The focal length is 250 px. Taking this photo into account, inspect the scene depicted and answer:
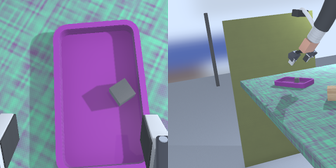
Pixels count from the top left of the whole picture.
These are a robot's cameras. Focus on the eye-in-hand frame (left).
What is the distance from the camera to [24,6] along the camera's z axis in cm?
29.1

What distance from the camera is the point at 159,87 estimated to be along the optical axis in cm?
25.7

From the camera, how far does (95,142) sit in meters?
0.248

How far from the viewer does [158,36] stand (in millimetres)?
269

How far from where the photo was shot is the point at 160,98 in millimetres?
254

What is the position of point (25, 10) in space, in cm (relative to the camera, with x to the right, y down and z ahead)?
(-6.7, -8.5, 29.0)

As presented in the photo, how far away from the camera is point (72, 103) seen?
25.8 centimetres

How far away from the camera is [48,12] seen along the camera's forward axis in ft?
0.941

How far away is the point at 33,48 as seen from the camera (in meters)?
0.279

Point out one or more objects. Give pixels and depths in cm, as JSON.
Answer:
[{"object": "block", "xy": [121, 92], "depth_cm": 23.8}, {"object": "tray", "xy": [90, 100], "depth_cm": 25.7}]
